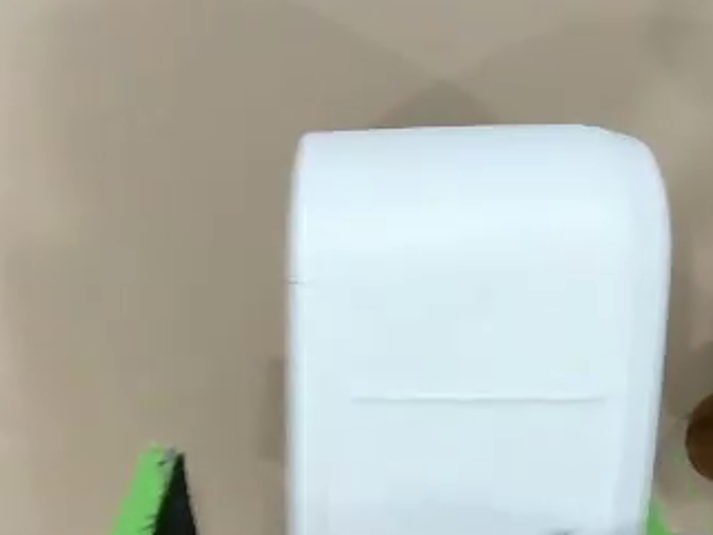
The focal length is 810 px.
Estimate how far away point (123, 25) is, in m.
0.160
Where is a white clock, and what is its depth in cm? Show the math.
Location: (476, 427)
Endpoints: (288, 444), (652, 469)
Apparent size = √((652 − 288)² + (469 − 444)²) = 365 px
True size ≈ 4.7 cm
Depth = focal length × true size ÷ apparent size = 810 × 4.7 ÷ 365 = 10.4 cm
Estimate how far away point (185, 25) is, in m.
0.160
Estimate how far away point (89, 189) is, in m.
0.164
